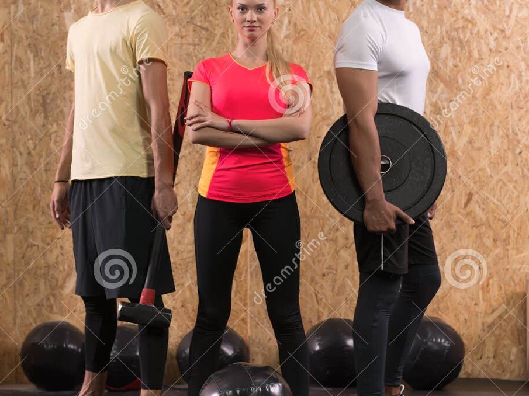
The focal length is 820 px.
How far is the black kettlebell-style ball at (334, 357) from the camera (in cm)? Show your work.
Edge pixels: (328, 318), (333, 387)
Real span ≈ 29.1 cm
Apparent span = √((333 - 328)² + (387 - 318)²) = 69 px
Depth = focal length × real span / apparent span = 820 × 29.1 / 69 = 345.8 cm
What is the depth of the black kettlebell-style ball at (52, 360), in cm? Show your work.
Edge pixels: (52, 320), (52, 392)
Real span ≈ 30.4 cm
Apparent span = 392 - 320 = 72 px
Depth = focal length × real span / apparent span = 820 × 30.4 / 72 = 346.2 cm
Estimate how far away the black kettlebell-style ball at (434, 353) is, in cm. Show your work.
Edge pixels: (441, 320), (415, 390)
Real span ≈ 31.1 cm
Apparent span = √((441 - 415)² + (390 - 320)²) = 75 px
Depth = focal length × real span / apparent span = 820 × 31.1 / 75 = 340.0 cm
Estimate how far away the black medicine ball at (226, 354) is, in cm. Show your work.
Edge pixels: (175, 359), (245, 341)
Real span ≈ 29.8 cm
Apparent span = √((245 - 175)² + (359 - 341)²) = 72 px
Depth = focal length × real span / apparent span = 820 × 29.8 / 72 = 339.4 cm
